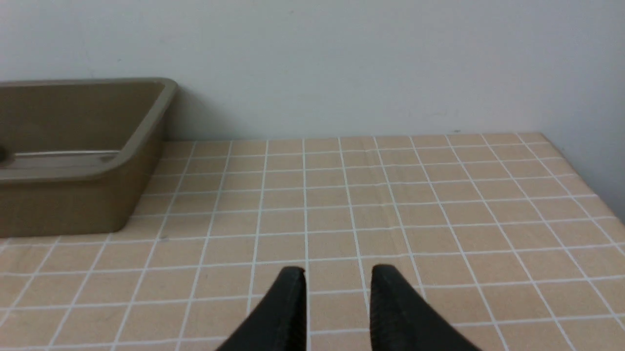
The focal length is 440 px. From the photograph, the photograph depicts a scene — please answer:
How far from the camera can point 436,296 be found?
0.36 m

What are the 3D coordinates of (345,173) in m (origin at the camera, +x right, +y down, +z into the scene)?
(0.028, -0.012, 0.521)

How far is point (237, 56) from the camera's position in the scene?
0.54 m

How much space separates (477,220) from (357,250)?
0.13m

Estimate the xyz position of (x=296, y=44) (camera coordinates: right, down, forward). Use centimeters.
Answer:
(-3.1, -16.7, 53.2)

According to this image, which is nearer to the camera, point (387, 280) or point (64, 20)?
point (387, 280)

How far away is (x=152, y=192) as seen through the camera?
19.45 inches

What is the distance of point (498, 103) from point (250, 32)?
329 millimetres

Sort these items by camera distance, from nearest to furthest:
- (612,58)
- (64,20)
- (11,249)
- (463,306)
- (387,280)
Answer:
(387,280), (463,306), (11,249), (64,20), (612,58)

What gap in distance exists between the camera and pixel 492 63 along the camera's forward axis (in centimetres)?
55.1

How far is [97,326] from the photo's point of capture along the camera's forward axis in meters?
0.34

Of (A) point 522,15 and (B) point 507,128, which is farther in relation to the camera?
(B) point 507,128

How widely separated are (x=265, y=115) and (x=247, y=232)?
0.674 ft

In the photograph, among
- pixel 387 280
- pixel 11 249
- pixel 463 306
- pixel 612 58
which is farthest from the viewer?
pixel 612 58

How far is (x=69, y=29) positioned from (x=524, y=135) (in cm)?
58.1

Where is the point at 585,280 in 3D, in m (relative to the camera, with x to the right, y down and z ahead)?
(0.221, 0.082, 0.374)

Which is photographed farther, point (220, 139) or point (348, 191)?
point (220, 139)

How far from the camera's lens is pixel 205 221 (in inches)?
17.67

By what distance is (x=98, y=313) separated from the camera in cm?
35.2

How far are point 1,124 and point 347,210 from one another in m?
0.44

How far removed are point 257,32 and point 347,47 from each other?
10.8 cm

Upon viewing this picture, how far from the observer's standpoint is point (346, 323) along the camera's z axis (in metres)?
0.34

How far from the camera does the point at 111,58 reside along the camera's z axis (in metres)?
0.54
